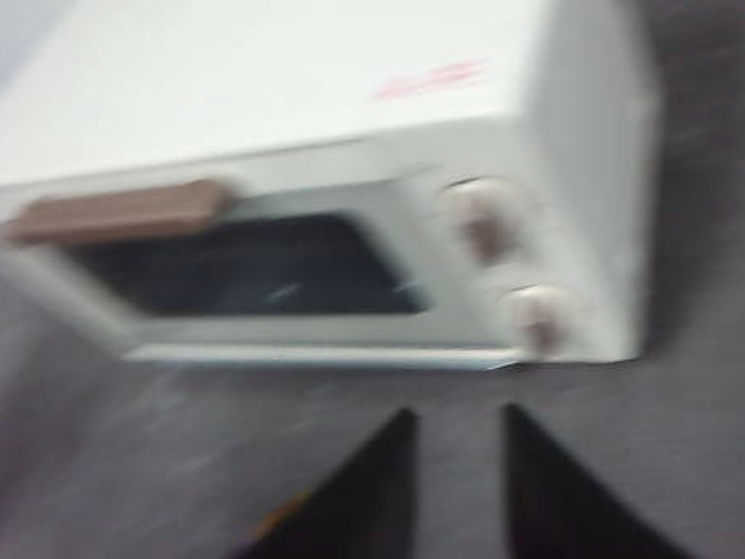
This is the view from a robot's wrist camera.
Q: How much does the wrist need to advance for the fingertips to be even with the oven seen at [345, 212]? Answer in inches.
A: Approx. 8.5 inches.
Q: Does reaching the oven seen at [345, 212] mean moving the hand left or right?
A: Left.
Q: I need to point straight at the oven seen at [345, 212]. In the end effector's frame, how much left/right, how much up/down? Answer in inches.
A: Left 2.0 inches; down 1.3 inches.
